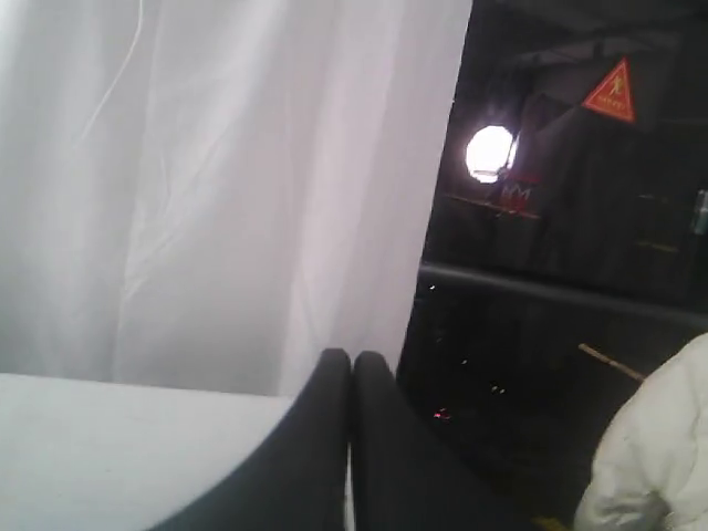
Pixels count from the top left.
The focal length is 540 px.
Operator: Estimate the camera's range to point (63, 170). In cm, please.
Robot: 54.7
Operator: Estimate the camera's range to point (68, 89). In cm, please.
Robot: 53.5
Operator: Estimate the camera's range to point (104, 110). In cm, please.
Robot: 54.4
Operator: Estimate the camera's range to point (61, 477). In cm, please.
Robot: 50.9
